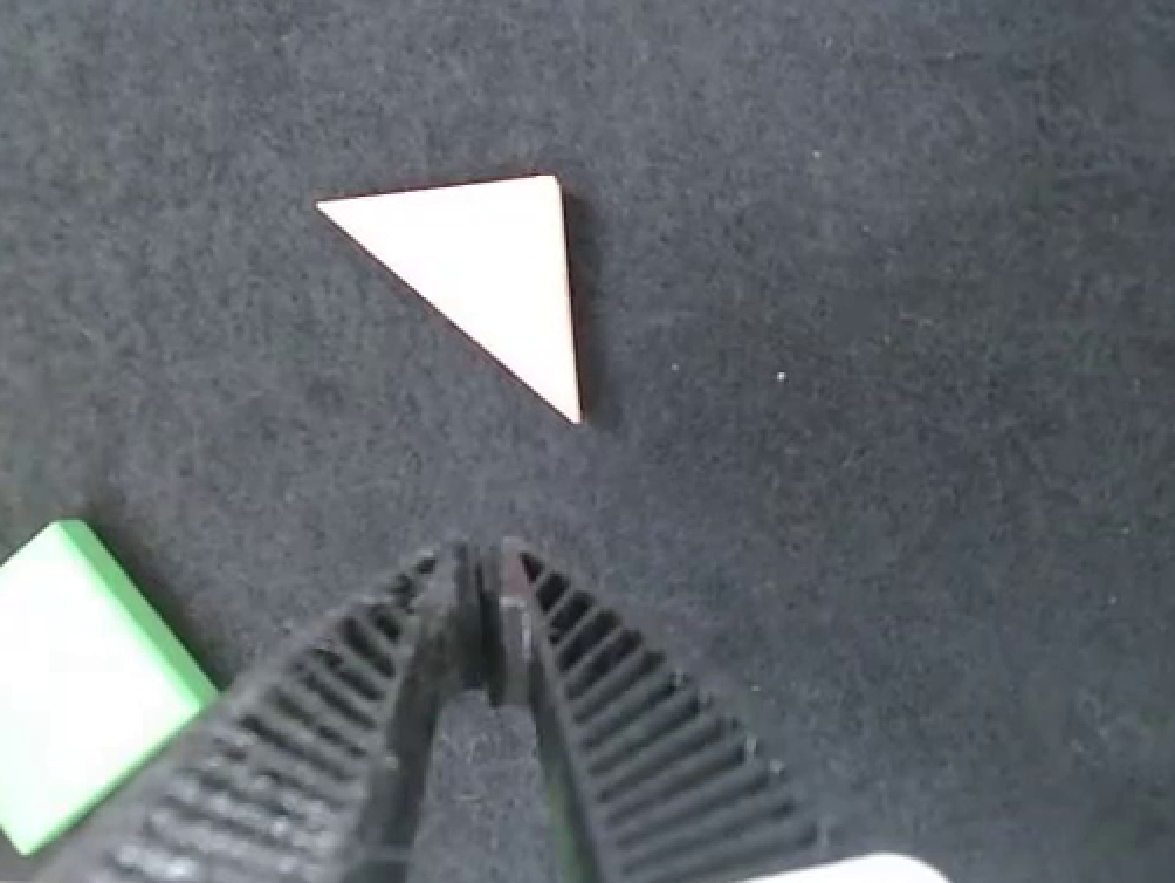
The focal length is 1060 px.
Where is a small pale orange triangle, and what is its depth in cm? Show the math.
Location: (483, 272)
Edge pixels: (445, 318), (558, 183)
Apparent size = sqrt((558 - 445)^2 + (318 - 183)^2) = 176 px
Real size: about 2.7 cm
Depth = focal length * real size / apparent size = 1060 * 2.7 / 176 = 16.3 cm
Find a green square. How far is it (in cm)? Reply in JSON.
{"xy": [47, 685], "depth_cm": 15.8}
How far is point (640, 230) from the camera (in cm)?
16.1
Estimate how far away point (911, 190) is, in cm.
15.8
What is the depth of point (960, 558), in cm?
15.7
